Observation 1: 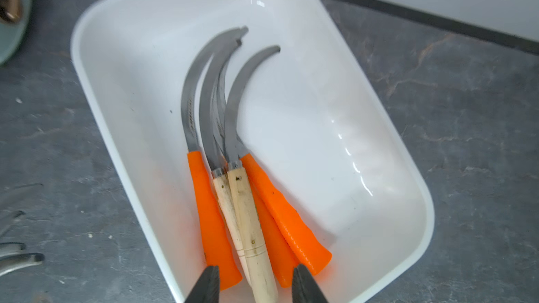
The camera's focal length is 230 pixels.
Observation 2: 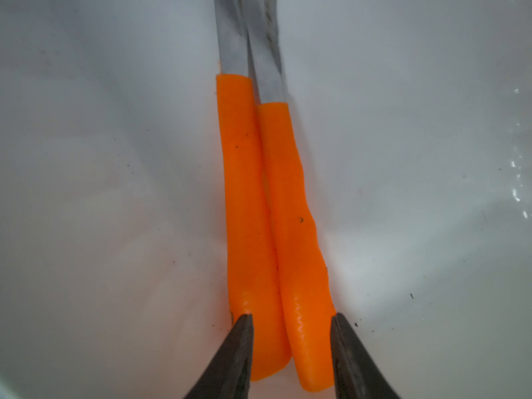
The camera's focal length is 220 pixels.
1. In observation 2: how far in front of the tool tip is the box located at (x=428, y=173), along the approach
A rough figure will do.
Approximately 7 cm.
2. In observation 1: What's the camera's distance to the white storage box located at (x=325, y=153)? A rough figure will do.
29 cm or so.
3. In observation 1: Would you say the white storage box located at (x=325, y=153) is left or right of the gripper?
Right, that's it.
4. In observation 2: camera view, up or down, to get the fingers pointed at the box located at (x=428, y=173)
Head up to aim at the box located at (x=428, y=173).
